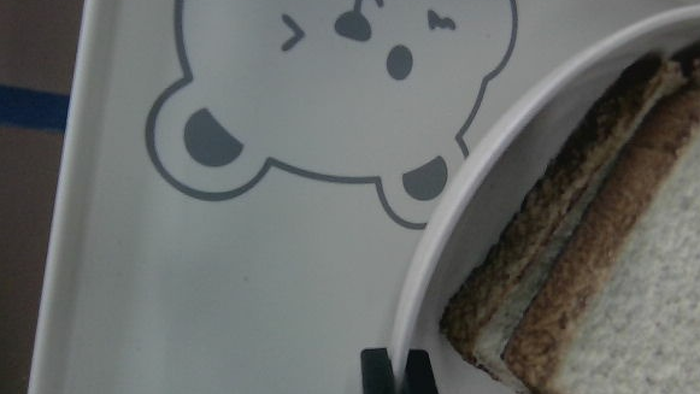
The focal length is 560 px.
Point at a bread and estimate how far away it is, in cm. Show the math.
Position in the image: (481, 317)
Endpoints: (478, 365), (631, 65)
Span in pixels = sqrt((631 - 478)**2 + (365 - 65)**2) = 337 px
Actual span ~ 10.8 cm
Distance from the camera = focal length * actual span / span in pixels = 560 * 10.8 / 337 = 17.9 cm
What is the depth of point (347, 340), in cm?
18.5
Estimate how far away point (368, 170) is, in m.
0.18
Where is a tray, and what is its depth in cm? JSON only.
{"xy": [299, 60], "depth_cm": 16.5}
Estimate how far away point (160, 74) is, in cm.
15.2
